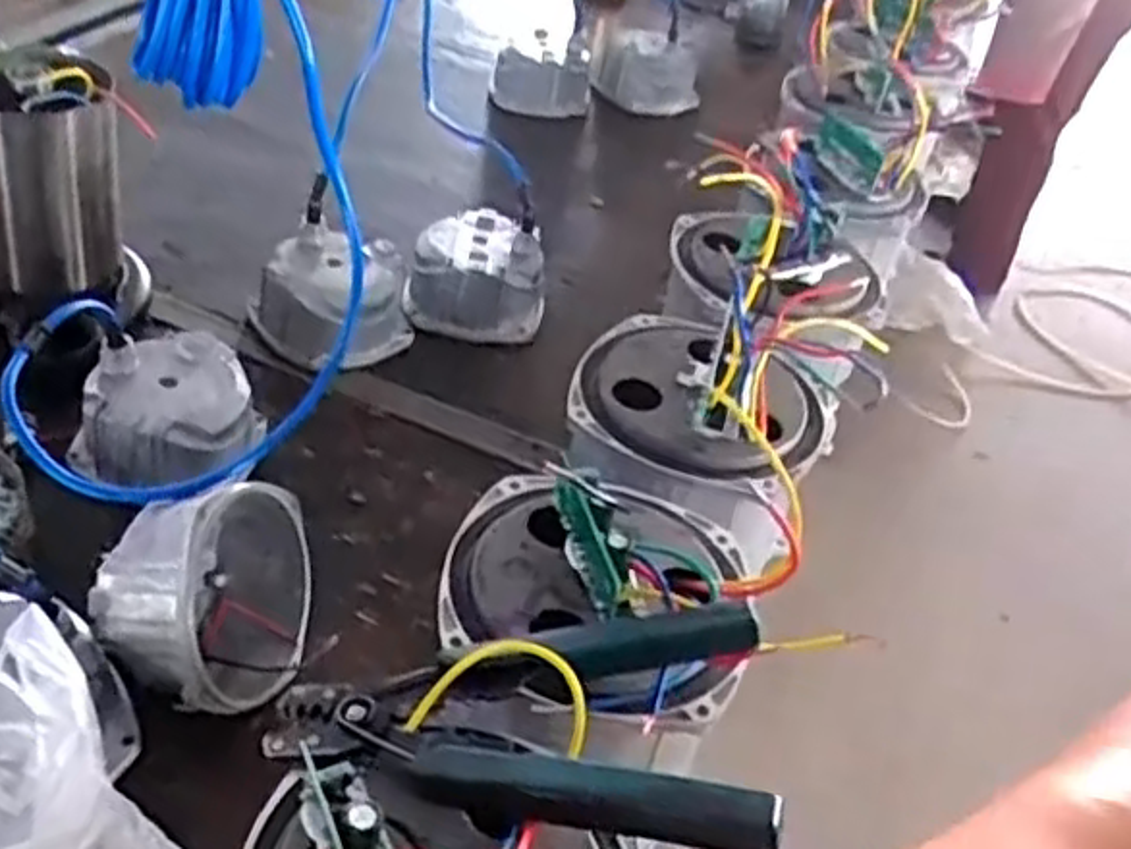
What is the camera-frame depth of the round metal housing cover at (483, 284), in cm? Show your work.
Edge pixels: (407, 275), (545, 275)
True span parallel to the image plane ≈ 12.8 cm
Span in the image = 545 - 407 = 138 px
Focal length ≈ 1100 px
Depth = focal length × true span / span in the image = 1100 × 12.8 / 138 = 102.0 cm
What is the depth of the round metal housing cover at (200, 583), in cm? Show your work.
Edge pixels: (219, 485), (219, 715)
True span parallel to the image plane ≈ 13.9 cm
Span in the image = 715 - 485 = 230 px
Depth = focal length × true span / span in the image = 1100 × 13.9 / 230 = 66.5 cm
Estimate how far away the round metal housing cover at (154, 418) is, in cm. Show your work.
Edge pixels: (78, 429), (266, 428)
True span parallel to the image plane ≈ 14.0 cm
Span in the image = √((266 - 78)² + (429 - 428)²) = 188 px
Depth = focal length × true span / span in the image = 1100 × 14.0 / 188 = 81.9 cm
